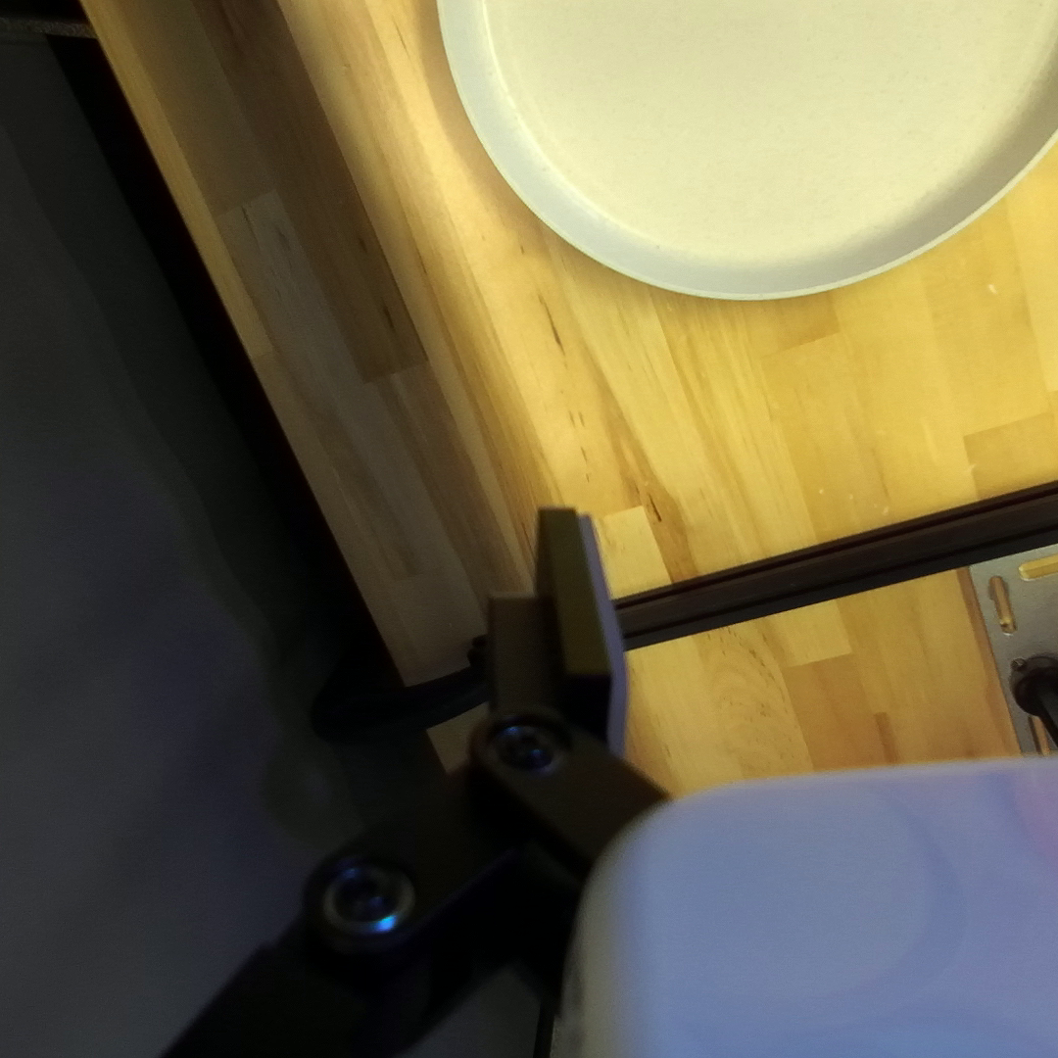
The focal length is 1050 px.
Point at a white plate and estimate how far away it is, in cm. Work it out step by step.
Pixel: (781, 133)
Edges: (486, 150), (1047, 150)
Apparent size = 1047 − 486 = 561 px
Actual size ≈ 21.4 cm
Depth = focal length × actual size ÷ apparent size = 1050 × 21.4 ÷ 561 = 40.1 cm
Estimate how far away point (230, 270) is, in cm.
49.1
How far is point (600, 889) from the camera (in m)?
0.077
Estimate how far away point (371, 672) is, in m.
0.582
